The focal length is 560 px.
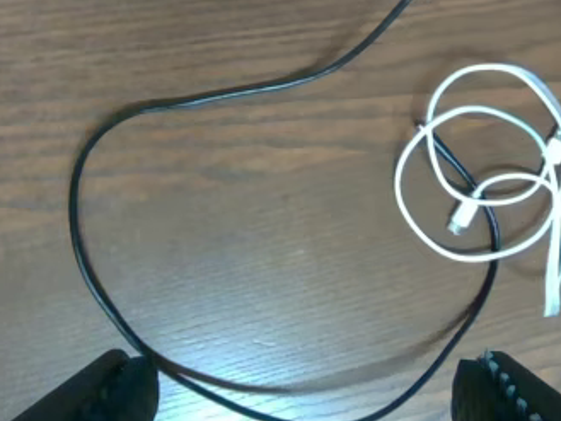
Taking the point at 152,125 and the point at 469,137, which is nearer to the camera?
the point at 152,125

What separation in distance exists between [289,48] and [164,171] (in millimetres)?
111

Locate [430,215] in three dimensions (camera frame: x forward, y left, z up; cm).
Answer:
(36.9, -10.1, -0.3)

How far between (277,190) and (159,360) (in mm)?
126

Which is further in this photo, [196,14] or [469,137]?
[469,137]

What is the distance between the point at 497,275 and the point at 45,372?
0.294 m

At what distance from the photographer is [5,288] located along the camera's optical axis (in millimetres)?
328

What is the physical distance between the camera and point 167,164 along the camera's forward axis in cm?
34.2

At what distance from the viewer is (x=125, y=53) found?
0.337 m

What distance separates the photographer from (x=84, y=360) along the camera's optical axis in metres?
0.335

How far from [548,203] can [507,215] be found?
0.033 metres

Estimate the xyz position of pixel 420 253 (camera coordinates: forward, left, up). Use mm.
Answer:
(368, -94, -28)

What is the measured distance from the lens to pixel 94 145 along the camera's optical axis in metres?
0.334

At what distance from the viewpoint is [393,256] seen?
14.36 inches

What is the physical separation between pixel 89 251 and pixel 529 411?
0.298m

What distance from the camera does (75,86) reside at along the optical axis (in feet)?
1.093

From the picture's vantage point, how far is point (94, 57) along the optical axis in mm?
334

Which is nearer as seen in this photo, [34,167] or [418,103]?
[34,167]

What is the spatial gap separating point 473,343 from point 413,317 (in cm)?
4.7

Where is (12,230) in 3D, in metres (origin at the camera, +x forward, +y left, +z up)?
(0.328, 0.154, -0.011)

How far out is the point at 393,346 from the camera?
365 millimetres
